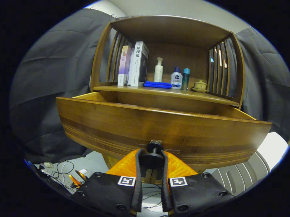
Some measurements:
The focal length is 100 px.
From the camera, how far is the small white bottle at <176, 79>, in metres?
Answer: 0.466 metres.
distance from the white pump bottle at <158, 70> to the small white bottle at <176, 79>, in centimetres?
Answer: 10.4 centimetres.
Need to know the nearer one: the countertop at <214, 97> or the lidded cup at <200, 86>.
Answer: The countertop.
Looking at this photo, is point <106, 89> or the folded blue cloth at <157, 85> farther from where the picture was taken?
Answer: The folded blue cloth at <157, 85>.
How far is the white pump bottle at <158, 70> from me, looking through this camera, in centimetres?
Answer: 48.3 centimetres.
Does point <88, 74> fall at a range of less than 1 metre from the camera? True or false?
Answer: True.
